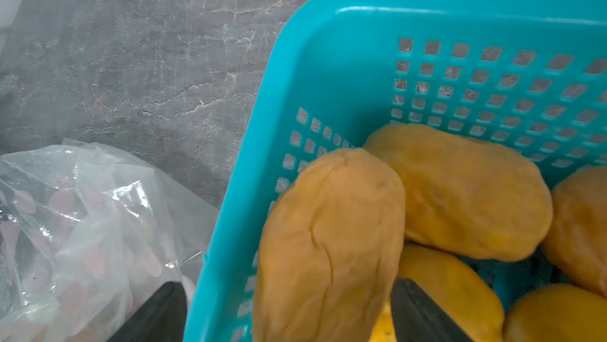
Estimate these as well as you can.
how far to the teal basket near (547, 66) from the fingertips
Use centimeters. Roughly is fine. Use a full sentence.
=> The teal basket near (547, 66) is located 12 cm from the end effector's fingertips.
